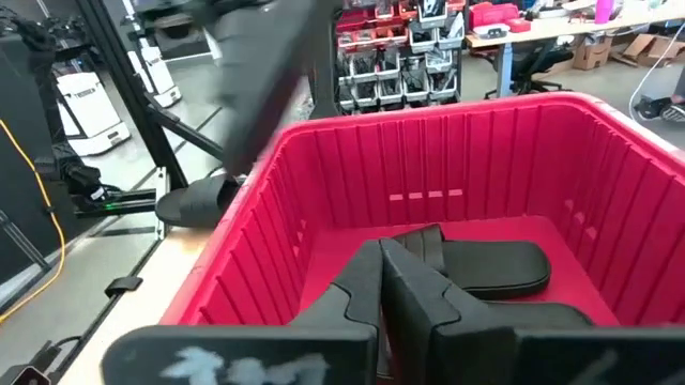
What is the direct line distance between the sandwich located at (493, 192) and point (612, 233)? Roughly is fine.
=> Not in view
